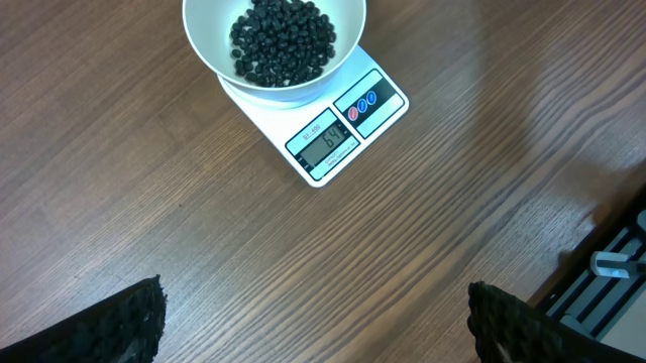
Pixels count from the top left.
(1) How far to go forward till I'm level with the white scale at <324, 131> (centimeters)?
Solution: 28 cm
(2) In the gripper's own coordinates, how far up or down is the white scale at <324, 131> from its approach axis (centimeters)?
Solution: down by 4 cm
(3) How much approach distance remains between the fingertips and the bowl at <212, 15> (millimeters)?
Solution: 303 mm
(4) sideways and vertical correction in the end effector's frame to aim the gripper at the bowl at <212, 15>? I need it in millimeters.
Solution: left by 115 mm / up by 79 mm
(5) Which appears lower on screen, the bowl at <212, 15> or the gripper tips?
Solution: the gripper tips
